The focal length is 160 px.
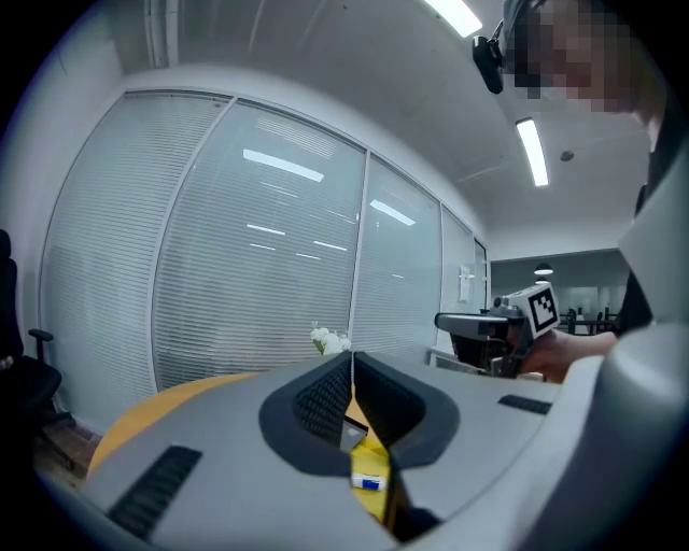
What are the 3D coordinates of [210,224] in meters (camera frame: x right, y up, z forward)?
(-0.665, 0.242, 0.643)

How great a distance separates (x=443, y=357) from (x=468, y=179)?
247.8 cm

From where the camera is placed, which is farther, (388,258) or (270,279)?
(388,258)

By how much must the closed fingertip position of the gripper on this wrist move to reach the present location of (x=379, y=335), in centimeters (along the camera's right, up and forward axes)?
(22.9, -38.8, 99.7)

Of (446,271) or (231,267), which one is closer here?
(231,267)

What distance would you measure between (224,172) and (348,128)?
40.25 inches

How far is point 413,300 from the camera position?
131.3 centimetres

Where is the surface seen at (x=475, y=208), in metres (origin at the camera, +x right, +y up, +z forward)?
(2.425, 1.233, 2.465)

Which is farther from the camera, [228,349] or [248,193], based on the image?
[248,193]

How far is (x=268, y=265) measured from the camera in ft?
2.578

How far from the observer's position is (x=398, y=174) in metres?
1.344

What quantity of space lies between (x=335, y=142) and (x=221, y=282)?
1.202 meters

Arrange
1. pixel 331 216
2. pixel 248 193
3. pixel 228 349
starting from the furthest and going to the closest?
pixel 331 216, pixel 248 193, pixel 228 349

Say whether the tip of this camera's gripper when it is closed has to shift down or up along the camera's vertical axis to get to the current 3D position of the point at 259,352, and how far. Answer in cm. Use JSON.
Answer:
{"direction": "down", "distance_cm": 35.3}

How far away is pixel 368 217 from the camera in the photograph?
111.6cm

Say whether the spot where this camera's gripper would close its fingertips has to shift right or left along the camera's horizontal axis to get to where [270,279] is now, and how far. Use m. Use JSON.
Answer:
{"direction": "left", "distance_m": 0.394}

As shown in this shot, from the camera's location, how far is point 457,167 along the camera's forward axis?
7.179 feet

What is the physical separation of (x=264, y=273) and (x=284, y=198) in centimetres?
43.5

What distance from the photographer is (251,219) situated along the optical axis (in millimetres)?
748

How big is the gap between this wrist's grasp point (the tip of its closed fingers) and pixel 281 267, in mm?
792

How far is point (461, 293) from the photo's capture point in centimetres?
183.6

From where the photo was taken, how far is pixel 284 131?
0.827m

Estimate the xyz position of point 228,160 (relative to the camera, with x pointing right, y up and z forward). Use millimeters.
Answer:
(-645, 621, 670)

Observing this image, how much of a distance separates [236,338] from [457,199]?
2.932m

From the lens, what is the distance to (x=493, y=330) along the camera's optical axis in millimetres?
173

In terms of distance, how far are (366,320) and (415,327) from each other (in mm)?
547

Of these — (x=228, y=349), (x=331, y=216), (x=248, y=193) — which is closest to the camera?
(x=228, y=349)
